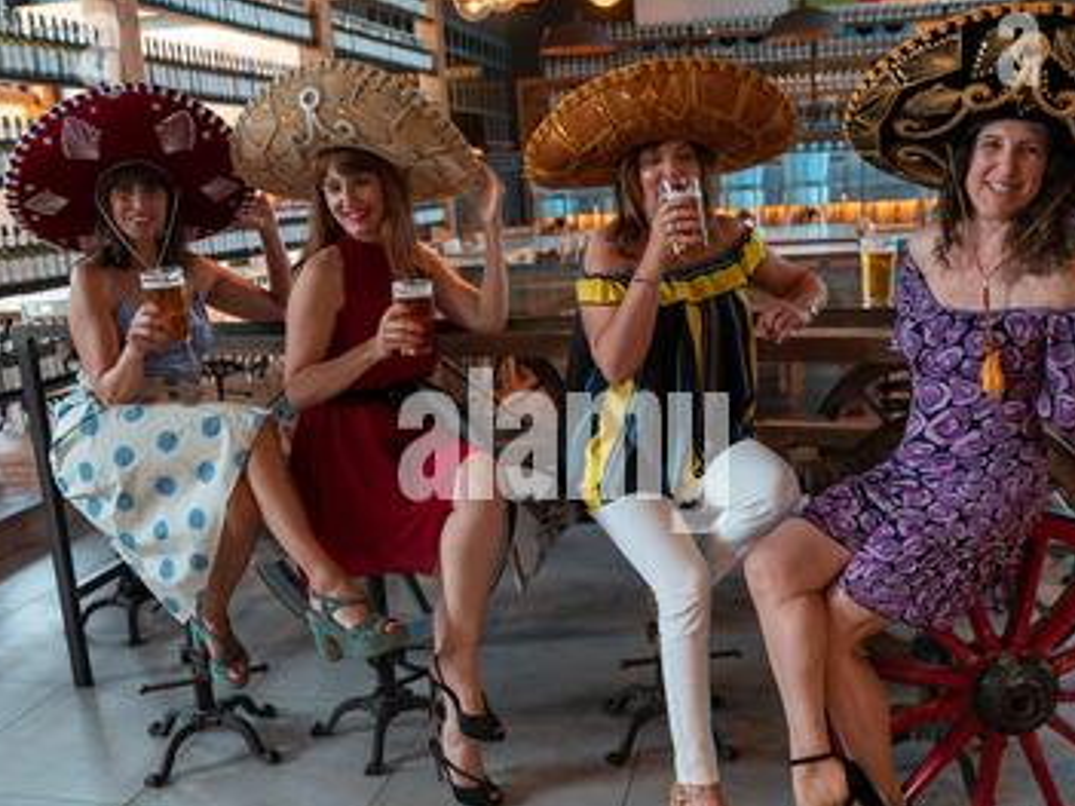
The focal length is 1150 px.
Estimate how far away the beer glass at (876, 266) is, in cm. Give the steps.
Opposite edges: (876, 233), (876, 308)
Actual size ~ 16.9 cm
Size in pixels = 308 - 233 = 75 px
Depth = focal length * actual size / size in pixels = 1150 * 16.9 / 75 = 259.1 cm
